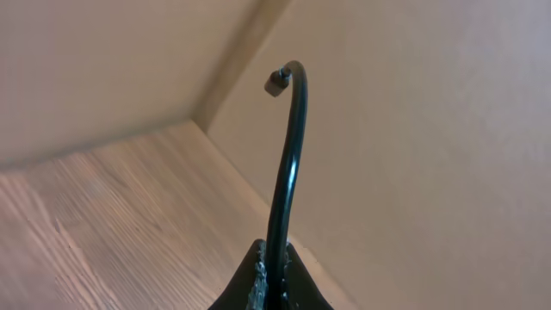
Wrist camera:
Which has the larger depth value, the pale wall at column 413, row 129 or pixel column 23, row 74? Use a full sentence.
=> Of the pale wall at column 413, row 129 and pixel column 23, row 74, the one with the larger depth is the pale wall at column 413, row 129.
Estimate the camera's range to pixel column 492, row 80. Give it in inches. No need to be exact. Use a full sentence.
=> Pixel column 492, row 80 is at a depth of 16 in.
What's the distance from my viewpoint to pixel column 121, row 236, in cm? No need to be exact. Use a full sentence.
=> The distance from the camera to pixel column 121, row 236 is 47 cm.
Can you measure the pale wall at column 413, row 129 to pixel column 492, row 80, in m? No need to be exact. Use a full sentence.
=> The estimated distance from pixel column 492, row 80 to the pale wall at column 413, row 129 is 0.13 m.
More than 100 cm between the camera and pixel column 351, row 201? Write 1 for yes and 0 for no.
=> 0
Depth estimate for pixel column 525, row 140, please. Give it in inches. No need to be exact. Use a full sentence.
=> Pixel column 525, row 140 is at a depth of 16 in.
